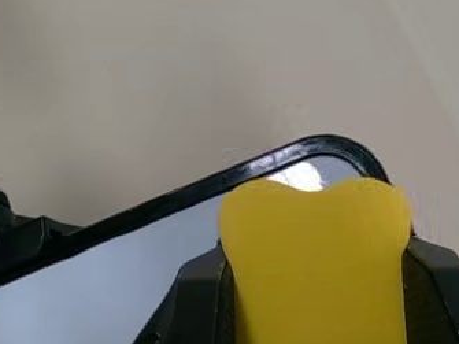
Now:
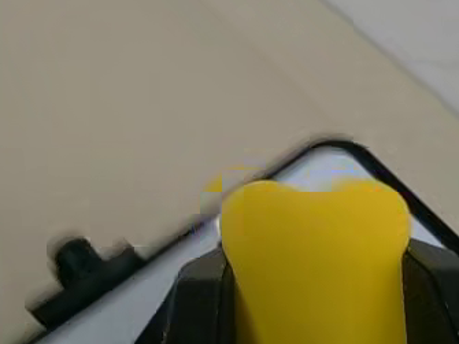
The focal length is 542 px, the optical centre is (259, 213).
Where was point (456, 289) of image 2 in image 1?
on the gripper
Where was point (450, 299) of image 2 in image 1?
on the gripper
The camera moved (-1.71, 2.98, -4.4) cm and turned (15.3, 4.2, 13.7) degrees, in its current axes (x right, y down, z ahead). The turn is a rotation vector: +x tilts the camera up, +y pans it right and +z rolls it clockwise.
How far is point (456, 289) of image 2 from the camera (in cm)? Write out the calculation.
Same point in image 1: it moves with the camera, so can't triangulate
Depth ≈ 7.7 cm
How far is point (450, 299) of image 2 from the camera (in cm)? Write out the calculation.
Same point in image 1: it moves with the camera, so can't triangulate
Depth ≈ 7.5 cm
